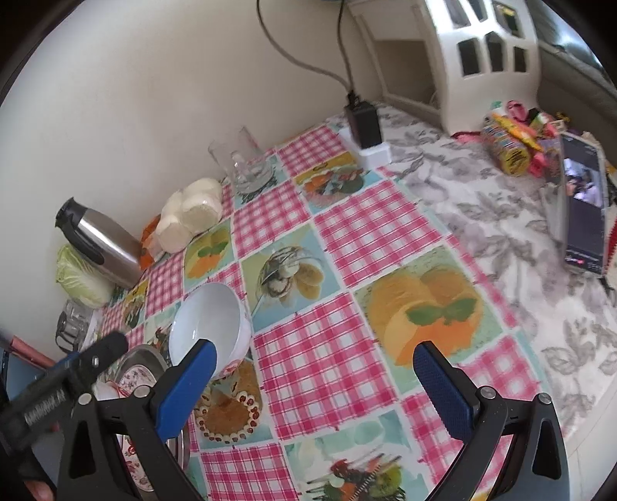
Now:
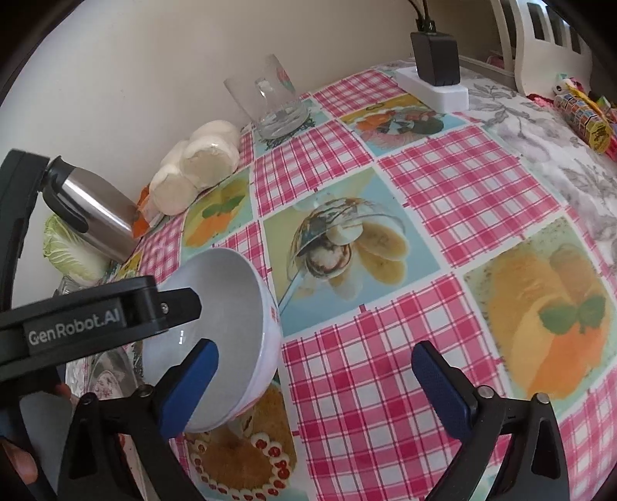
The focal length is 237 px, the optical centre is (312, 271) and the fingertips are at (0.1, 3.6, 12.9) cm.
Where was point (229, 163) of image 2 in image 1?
[215, 215]
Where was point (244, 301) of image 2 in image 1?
[230, 312]
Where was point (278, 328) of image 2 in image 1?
[250, 328]
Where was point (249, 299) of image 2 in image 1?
[233, 311]
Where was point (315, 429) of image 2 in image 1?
[272, 384]
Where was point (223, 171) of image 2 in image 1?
[211, 221]
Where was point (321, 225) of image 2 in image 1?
[275, 265]
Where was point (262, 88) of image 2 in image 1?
[235, 160]
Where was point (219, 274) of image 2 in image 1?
[214, 300]
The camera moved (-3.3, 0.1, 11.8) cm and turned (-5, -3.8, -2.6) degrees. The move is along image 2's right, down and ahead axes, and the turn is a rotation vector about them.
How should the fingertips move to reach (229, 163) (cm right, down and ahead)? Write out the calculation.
Match in image 1: (215, 215)
Lens distortion: too large to triangulate
Depth by eye ≈ 27.8 cm
Right of the camera ≈ -11.1 cm
Down from the camera ≈ -14.3 cm
From the fingertips = (right, down, depth) - fingertips = (-11.1, -14.3, 27.8) - (0.1, 3.6, 12.9) = (-11.2, -17.9, 14.9) cm
If I closed now, would that point be between the fingertips? no
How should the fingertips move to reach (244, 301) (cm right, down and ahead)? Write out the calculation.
Match in image 1: (230, 312)
Lens distortion: too large to triangulate
Depth by eye ≈ 14.3 cm
Right of the camera ≈ -4.3 cm
Down from the camera ≈ 1.9 cm
From the fingertips = (right, down, depth) - fingertips = (-4.3, 1.9, 14.3) - (0.1, 3.6, 12.9) = (-4.4, -1.7, 1.4) cm
If I closed now, would that point be between the fingertips? no
